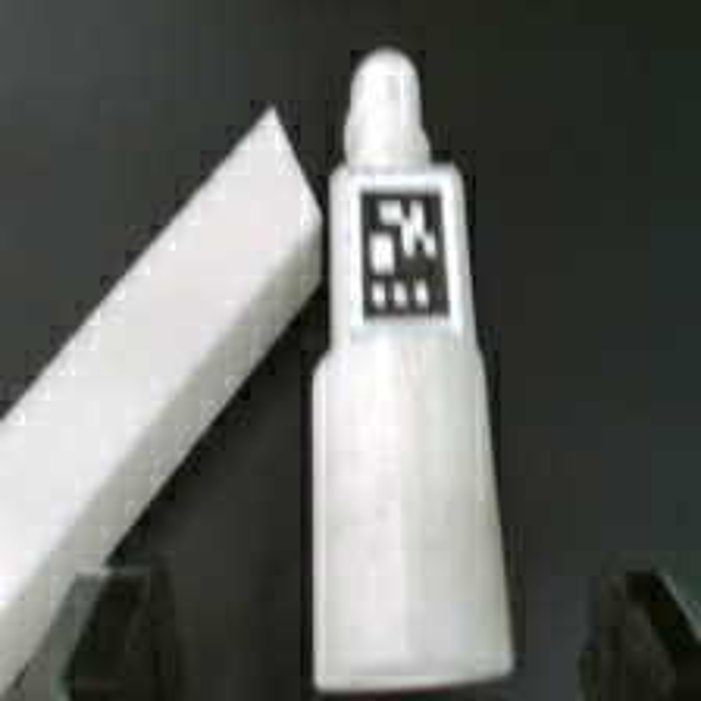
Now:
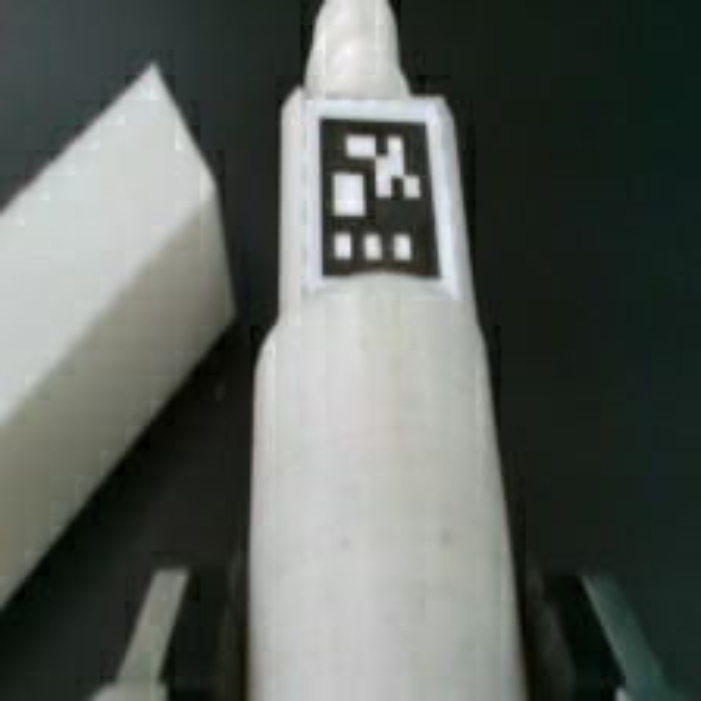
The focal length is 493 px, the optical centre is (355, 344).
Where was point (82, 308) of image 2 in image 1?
[229, 308]
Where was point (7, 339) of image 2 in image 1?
[178, 328]
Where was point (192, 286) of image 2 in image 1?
[297, 279]
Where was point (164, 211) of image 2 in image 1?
[284, 235]
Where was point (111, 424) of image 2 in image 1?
[235, 373]
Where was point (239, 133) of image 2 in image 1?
[321, 118]
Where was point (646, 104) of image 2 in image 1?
[675, 115]
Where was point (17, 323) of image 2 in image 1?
[184, 316]
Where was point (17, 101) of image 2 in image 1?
[139, 74]
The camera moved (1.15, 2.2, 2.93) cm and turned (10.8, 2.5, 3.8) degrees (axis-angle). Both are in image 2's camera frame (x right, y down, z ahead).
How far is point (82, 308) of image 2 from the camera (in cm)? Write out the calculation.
Match in image 1: (229, 308)
Lens distortion: small, but non-square pixels can throw off triangulation
Depth by eye ≈ 8.2 cm
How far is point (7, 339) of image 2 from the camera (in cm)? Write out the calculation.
Match in image 1: (178, 328)
Lens distortion: small
Without the rotation = (178, 328) rotated by (-10.8, -2.5, -3.8) degrees = (153, 435)
Disparity in x = 153 - 7 = 146 px
Pixels from centre = 153 - 355 = -202 px
Depth = (focal length * move right - pixels from centre * move ahead) / disparity = (493 * 1.15 - (-202) * 2.93) / 146 = (566.95 - (-591.86)) / 146 = 1158.81 / 146 = 7.9 cm
